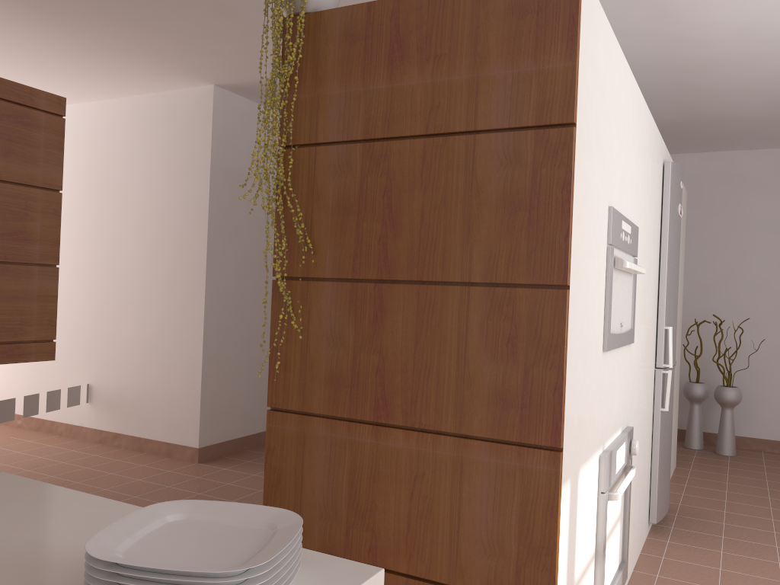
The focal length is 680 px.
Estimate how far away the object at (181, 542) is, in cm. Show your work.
Endpoints: (90, 539), (298, 542)
Physical span ≈ 25.1 cm
Apparent span = √((298 − 90)² + (542 − 539)²) = 208 px
Depth = focal length × physical span / apparent span = 680 × 25.1 / 208 = 82.1 cm
